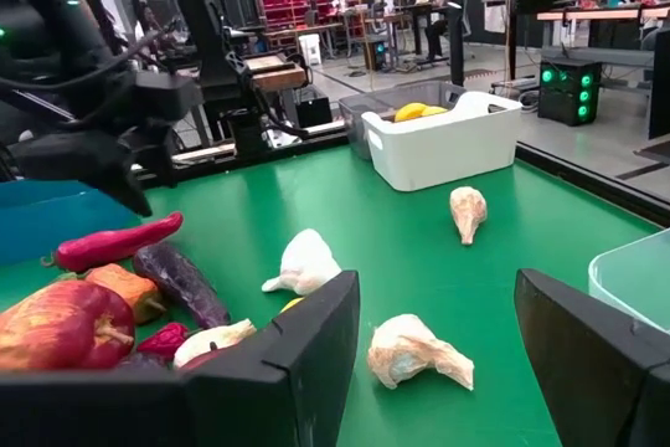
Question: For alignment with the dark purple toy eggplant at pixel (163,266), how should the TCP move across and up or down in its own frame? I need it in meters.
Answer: Left 0.216 m / down 0.106 m

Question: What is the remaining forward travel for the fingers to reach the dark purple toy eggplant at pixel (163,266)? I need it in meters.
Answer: 0.222 m

